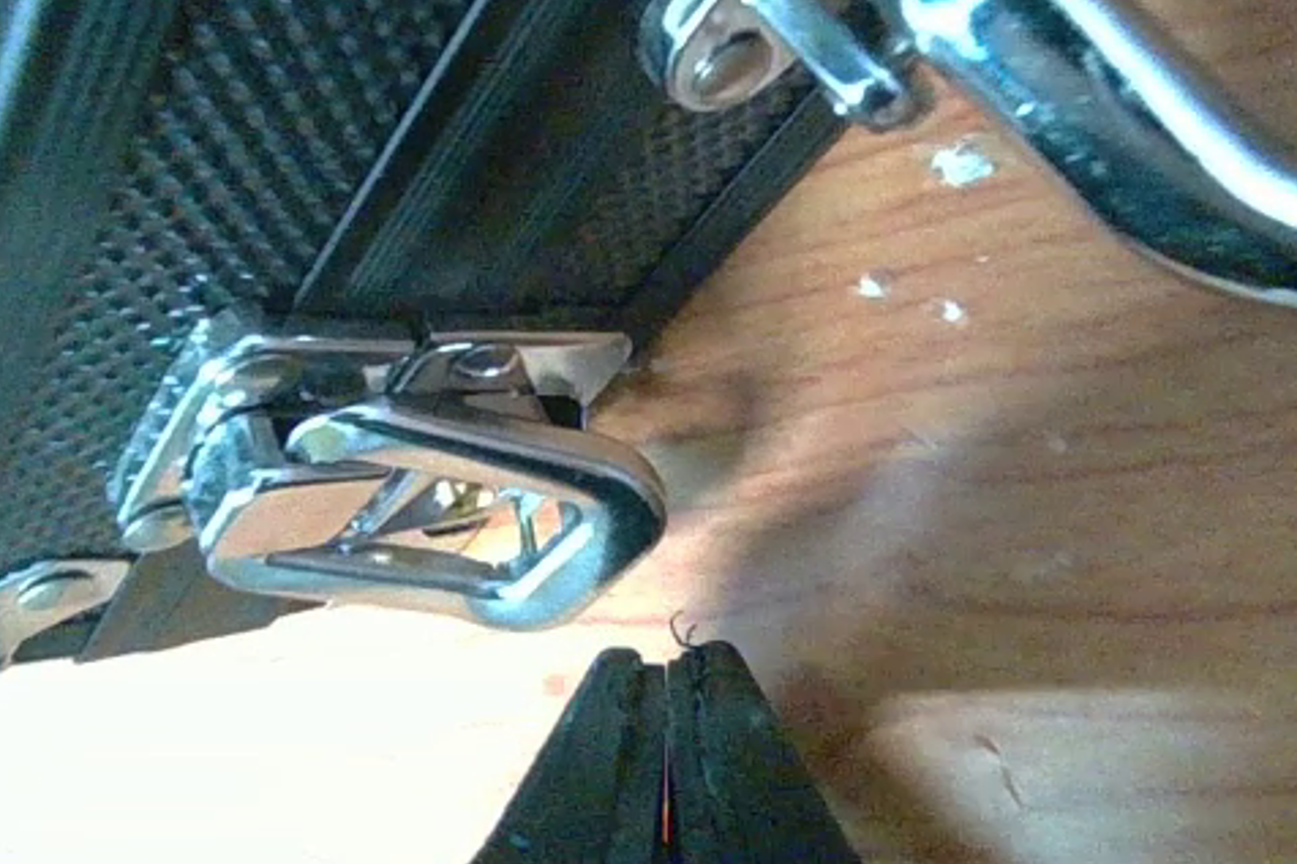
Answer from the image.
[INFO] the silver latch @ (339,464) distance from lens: 7.7 cm
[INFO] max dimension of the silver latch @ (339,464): 4.0 cm
